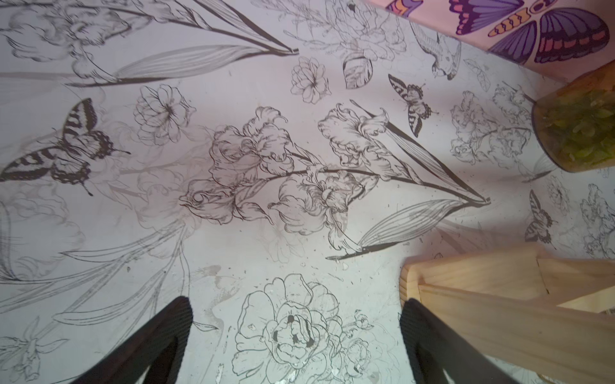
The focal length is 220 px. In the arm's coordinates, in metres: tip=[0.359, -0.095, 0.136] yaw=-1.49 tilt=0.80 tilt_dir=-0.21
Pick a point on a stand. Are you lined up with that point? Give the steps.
Stand: pixel (499, 299)
Where the gripper would land, going straight down: (261, 281)
Error right in the picture ≈ 0.188 m
Error up in the picture ≈ -0.012 m
Picture right, in the arm's axes = (cos(yaw), sin(yaw)) = (cos(-1.49), sin(-1.49)) = (0.081, -0.997)
Picture up, in the arm's axes = (-sin(yaw), cos(yaw)) = (0.997, 0.081)
Move = error right × picture right + error up × picture up = 0.188 × (0.081, -0.997) + (-0.012) × (0.997, 0.081) = (0.003, -0.188) m
New position = tip + move = (0.359, -0.095) + (0.003, -0.188) = (0.362, -0.283) m
Distance to move = √(0.003² + (-0.188)²) = 0.188 m
Lined up (within 0.02 m)? 0.188 ≥ 0.02, so no
